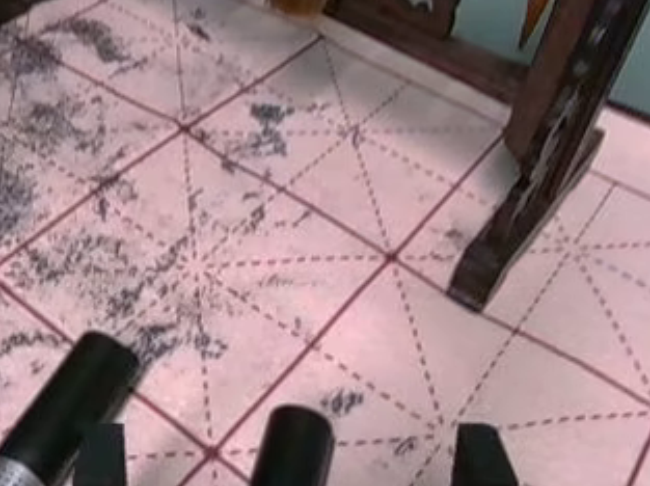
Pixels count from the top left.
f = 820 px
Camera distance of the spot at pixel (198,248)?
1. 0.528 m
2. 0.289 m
2.
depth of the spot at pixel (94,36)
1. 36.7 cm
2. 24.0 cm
1.
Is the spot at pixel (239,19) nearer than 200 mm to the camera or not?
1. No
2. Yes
1.
